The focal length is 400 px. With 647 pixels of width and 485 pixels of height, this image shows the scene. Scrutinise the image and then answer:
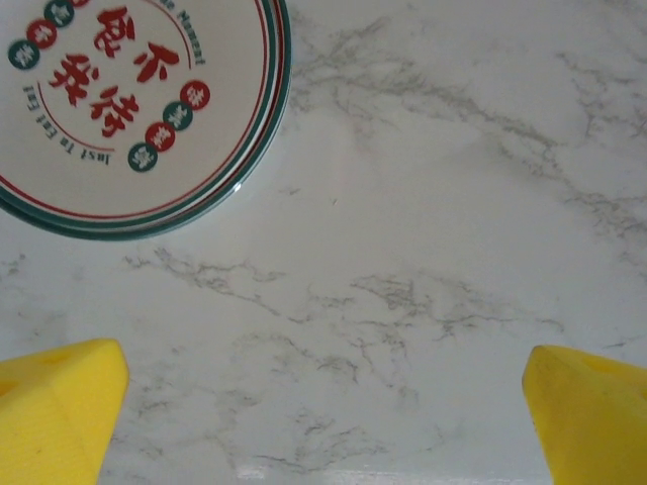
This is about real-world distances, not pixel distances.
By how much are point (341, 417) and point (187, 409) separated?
9.5 cm

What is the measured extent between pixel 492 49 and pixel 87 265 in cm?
27.9

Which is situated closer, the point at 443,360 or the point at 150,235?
the point at 150,235

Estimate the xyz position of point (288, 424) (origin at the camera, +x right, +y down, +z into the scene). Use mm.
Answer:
(-21, 113, 243)

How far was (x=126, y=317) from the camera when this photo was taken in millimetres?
242

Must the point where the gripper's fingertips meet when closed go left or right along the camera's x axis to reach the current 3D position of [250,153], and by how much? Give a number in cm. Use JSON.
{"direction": "left", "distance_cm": 3.8}

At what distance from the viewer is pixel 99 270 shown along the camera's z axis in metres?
0.241

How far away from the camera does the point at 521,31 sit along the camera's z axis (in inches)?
9.27

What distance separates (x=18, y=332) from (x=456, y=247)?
10.81 inches

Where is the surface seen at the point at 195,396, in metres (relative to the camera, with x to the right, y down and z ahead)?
(-0.078, 0.096, 0.243)

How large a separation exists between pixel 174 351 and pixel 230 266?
0.208ft

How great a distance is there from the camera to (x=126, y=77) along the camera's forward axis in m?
0.214

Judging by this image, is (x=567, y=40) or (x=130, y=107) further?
(x=567, y=40)

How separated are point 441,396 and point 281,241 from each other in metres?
0.136

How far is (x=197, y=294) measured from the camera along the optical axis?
0.241m

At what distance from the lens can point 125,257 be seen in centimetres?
24.1

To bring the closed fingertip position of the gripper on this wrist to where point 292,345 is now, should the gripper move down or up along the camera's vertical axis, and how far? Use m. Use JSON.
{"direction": "down", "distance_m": 0.034}

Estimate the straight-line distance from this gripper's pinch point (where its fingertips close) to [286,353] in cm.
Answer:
15.3

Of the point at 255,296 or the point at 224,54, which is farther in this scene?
the point at 255,296

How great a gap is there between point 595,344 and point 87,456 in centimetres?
26.9

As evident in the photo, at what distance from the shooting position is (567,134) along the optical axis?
23.7cm

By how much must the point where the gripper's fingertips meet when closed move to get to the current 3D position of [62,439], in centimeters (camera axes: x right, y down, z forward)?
(-5.1, 0.8, -2.0)

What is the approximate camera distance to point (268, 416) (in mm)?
243

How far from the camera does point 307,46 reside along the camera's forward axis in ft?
0.776

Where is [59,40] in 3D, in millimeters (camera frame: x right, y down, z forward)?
(-143, -109, 213)
